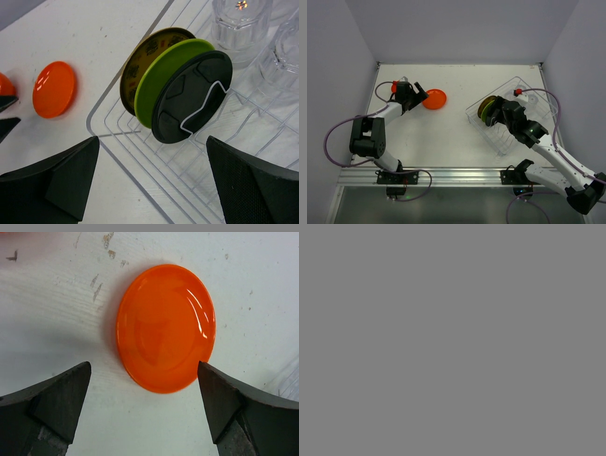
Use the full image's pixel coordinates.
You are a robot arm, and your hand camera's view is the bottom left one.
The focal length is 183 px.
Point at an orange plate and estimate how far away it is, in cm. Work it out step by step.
Pixel: (166, 327)
Opposite edges: (165, 264), (165, 393)
Size in pixels = 393 - 264 = 129 px
Actual size ≈ 15.3 cm
Depth = focal length × actual size / size in pixels = 183 × 15.3 / 129 = 21.7 cm
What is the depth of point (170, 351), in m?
0.239
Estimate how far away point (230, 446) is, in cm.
9.1
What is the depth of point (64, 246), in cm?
16.0
